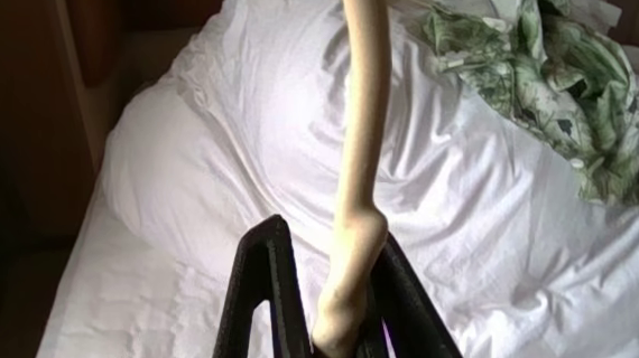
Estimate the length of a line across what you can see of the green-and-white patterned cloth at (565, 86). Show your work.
Physical size ≈ 16.8 cm
Edge pixels: (517, 123), (619, 45)
Size in pixels = sqrt((619 - 517)^2 + (123 - 45)^2) = 128 px
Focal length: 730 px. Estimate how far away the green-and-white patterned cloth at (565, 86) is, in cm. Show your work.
Distance = focal length * physical size / size in pixels = 730 * 16.8 / 128 = 95.8 cm
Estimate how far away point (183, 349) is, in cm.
107.5
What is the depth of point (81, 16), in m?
1.41
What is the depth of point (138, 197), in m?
1.25
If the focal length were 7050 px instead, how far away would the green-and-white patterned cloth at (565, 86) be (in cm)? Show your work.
Distance = focal length * physical size / size in pixels = 7050 * 16.8 / 128 = 925.3 cm
